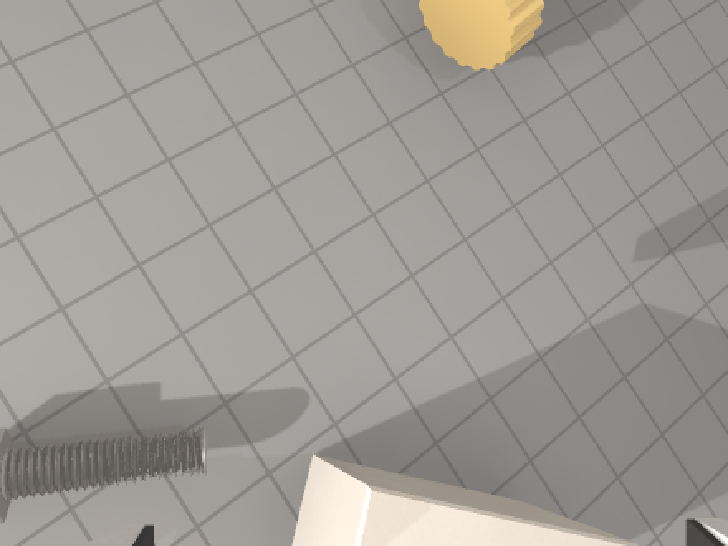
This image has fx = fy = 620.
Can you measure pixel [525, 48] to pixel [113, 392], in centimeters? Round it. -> 18 cm
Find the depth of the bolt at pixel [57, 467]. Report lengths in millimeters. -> 148 mm
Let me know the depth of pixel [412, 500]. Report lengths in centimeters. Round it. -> 14 cm
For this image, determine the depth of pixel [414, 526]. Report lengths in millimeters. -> 134 mm
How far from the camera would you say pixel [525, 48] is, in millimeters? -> 225 mm
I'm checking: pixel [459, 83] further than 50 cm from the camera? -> no
